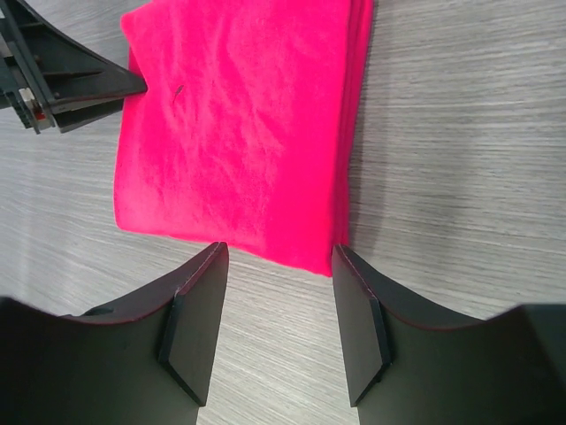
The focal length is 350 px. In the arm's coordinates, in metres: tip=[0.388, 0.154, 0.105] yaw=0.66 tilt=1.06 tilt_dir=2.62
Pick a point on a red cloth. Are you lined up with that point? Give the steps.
Red cloth: pixel (234, 145)
Spot straight below the gripper: (355, 247)
Offset right in the picture ≈ -0.074 m
Offset up in the picture ≈ 0.069 m
Picture right, in the arm's axes = (cos(yaw), sin(yaw)) = (cos(0.66), sin(0.66)) = (0.790, 0.613)
Picture up, in the arm's axes = (-sin(yaw), cos(yaw)) = (-0.613, 0.790)
Move = offset right · picture right + offset up · picture up = -0.074 · (0.790, 0.613) + 0.069 · (-0.613, 0.790) = (-0.101, 0.009) m
New position = tip + move = (0.388, 0.154) + (-0.101, 0.009) = (0.287, 0.163) m
Distance to move = √((-0.101)² + 0.009²) = 0.101 m
Lined up (within 0.02 m)? 0.101 ≥ 0.02, so no
